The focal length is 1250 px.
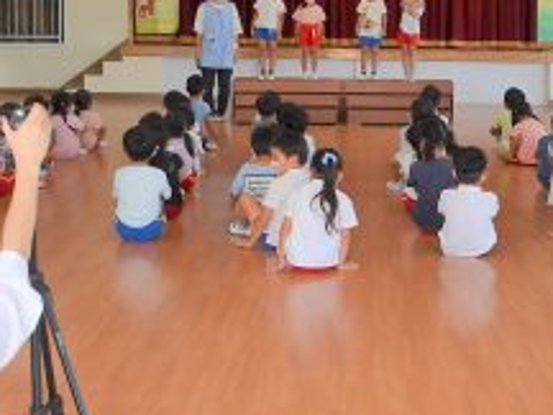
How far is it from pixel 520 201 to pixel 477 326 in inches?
131

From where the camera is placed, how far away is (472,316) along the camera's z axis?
5762 mm

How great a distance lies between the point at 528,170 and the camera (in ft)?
33.4

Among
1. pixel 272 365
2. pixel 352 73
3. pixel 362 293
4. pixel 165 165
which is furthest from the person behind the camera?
pixel 352 73

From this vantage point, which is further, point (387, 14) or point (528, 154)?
point (387, 14)

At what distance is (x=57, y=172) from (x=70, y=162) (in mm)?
600

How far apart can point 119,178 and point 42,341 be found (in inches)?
166

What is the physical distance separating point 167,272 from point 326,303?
105cm

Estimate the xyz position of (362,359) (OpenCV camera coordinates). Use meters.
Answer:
(0.35, 0.61, 5.05)

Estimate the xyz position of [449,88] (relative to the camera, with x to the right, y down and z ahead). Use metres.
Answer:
(2.02, -1.39, 14.41)

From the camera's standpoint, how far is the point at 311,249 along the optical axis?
21.5 ft

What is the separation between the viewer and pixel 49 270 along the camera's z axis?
6.68m

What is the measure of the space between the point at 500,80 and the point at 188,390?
497 inches

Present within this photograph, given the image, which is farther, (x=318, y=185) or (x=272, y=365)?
(x=318, y=185)

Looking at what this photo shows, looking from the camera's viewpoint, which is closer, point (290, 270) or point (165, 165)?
point (290, 270)

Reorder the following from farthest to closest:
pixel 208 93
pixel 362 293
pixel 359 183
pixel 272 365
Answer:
pixel 208 93 > pixel 359 183 > pixel 362 293 > pixel 272 365

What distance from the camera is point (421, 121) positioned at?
27.3ft

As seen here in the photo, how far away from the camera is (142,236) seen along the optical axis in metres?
7.37

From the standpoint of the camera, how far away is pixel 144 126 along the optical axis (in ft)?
25.7

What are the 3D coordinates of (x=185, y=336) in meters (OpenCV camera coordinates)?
(-0.39, 0.55, 5.39)

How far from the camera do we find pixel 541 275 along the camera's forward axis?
6.59 m

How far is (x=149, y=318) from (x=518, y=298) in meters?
1.81

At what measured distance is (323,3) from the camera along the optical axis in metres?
18.0
